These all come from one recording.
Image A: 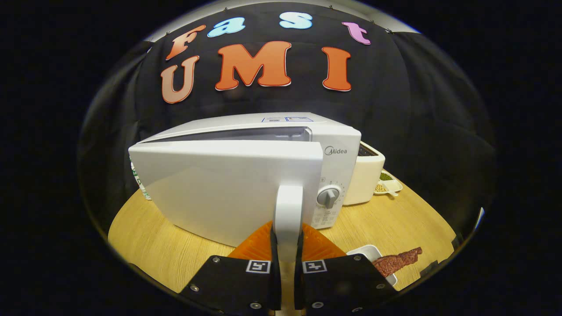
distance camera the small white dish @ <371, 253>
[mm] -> ~195 millimetres.
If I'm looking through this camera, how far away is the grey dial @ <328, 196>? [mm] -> ~215 millimetres.
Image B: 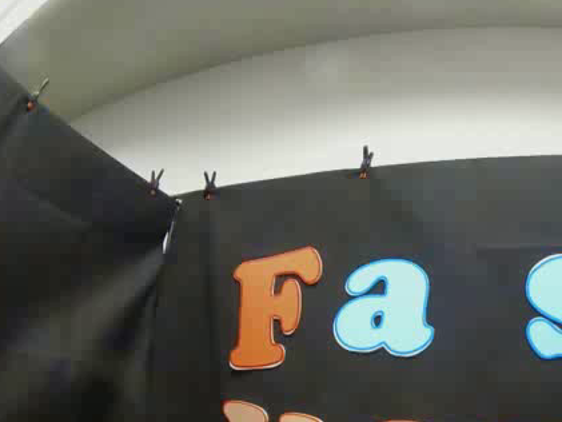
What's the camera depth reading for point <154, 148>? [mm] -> ~2543 millimetres.
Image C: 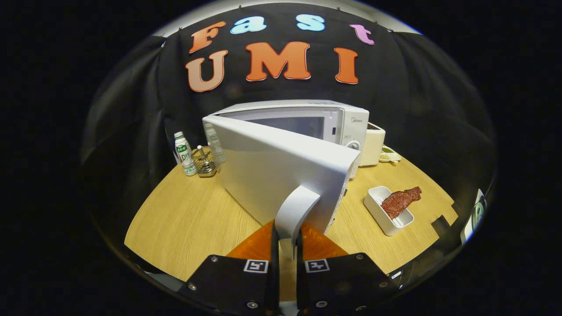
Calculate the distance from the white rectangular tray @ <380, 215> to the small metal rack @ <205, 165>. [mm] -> ~605 millimetres.
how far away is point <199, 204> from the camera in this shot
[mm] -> ~364 millimetres.
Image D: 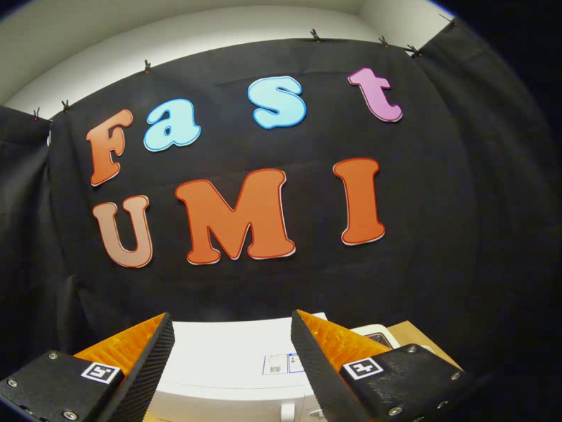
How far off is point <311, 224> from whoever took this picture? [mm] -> ~692 millimetres.
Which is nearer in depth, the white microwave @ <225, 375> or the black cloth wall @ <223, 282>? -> The white microwave.
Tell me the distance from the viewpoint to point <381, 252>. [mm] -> ~697 millimetres.
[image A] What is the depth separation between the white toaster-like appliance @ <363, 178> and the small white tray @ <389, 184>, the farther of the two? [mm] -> ~105 millimetres.
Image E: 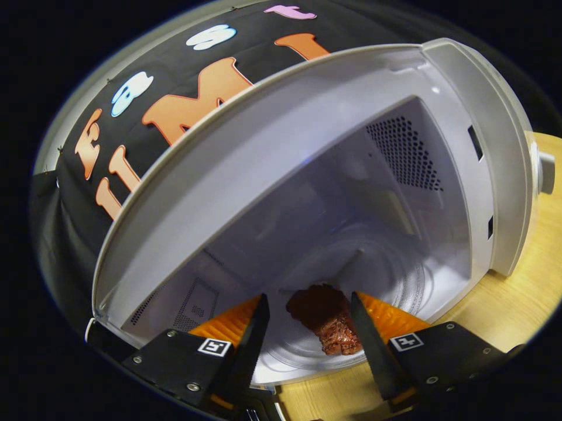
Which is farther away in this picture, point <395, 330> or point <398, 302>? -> Point <398, 302>.
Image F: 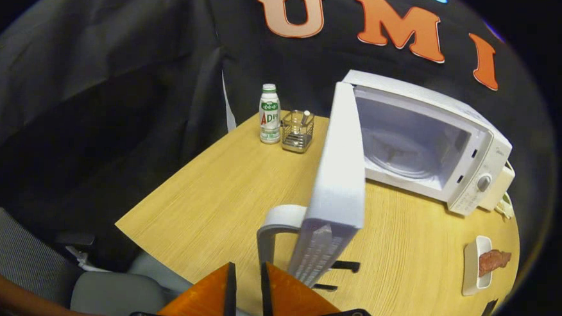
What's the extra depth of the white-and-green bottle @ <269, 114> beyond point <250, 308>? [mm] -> ~364 millimetres.
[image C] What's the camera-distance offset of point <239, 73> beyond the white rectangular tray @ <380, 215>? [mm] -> ~340 millimetres.
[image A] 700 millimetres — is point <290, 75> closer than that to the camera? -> Yes.
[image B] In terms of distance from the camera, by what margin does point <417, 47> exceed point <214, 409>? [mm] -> ~1082 millimetres.
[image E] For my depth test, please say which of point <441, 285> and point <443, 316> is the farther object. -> Point <441, 285>.
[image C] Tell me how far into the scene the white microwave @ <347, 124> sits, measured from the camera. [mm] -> ~324 millimetres.
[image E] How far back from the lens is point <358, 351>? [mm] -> ~123 millimetres.
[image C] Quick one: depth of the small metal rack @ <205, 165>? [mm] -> ~502 millimetres.
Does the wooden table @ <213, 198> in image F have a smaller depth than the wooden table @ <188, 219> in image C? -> No.
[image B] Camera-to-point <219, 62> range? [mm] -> ~2632 millimetres.
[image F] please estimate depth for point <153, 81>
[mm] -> ~662 millimetres.
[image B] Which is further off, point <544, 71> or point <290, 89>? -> Point <290, 89>.
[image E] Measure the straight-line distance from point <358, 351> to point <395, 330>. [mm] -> ~106 millimetres.
